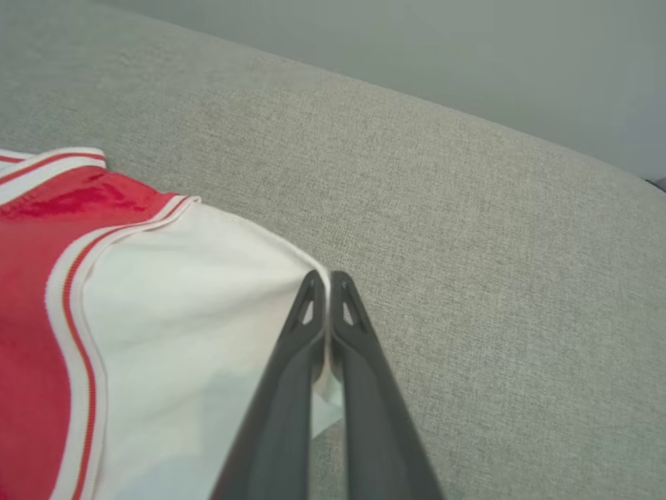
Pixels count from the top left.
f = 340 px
What is the distance between the camera and the spot at pixel [581, 215]? A rough figure will do.
0.24 m
hey which is further back, the spot at pixel [556, 155] or the spot at pixel [436, 379]
the spot at pixel [556, 155]
Tell me which of the spot at pixel [263, 155] and the spot at pixel [519, 76] is more distant from the lens.
the spot at pixel [519, 76]
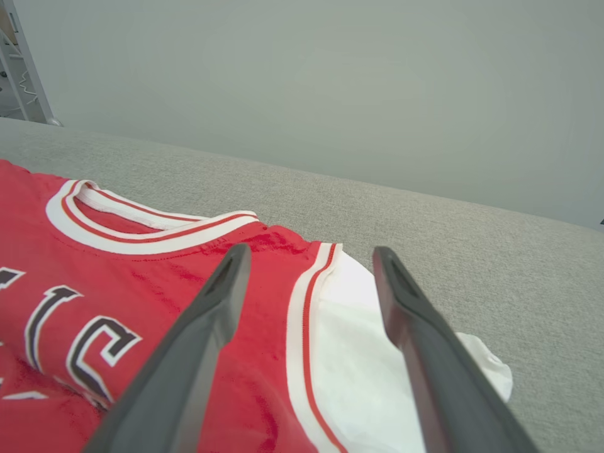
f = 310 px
What is the distance between the camera and the spot at pixel [148, 16]? A rough figure will do.
0.50 m
hey which is further back, the spot at pixel [31, 45] or the spot at pixel [95, 211]
the spot at pixel [31, 45]
Tell me which of the spot at pixel [190, 259] and the spot at pixel [392, 91] is more distant from the lens.
the spot at pixel [392, 91]
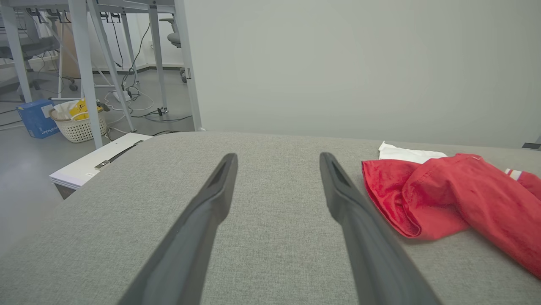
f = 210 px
What is the distance between the camera and the spot at pixel [347, 54]? A rough figure will do.
0.59 m
hey which is further back, the spot at pixel [463, 157] or the spot at pixel [64, 177]
the spot at pixel [64, 177]
Tell me which of the spot at pixel [82, 67] and the spot at pixel [289, 119] is more distant from the lens.
the spot at pixel [82, 67]
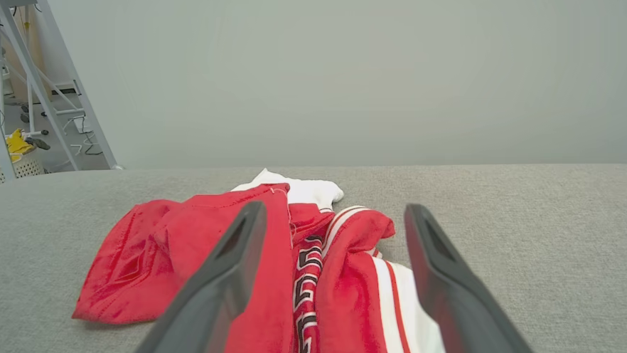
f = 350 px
What is the distance between the camera and the spot at pixel [581, 124]? A rough figure will do.
0.57 m
hey which is further back, the spot at pixel [498, 275] or the spot at pixel [469, 140]
the spot at pixel [469, 140]
Tell me which of the spot at pixel [384, 142] and the spot at pixel [314, 332] is more distant from the lens.
the spot at pixel [384, 142]
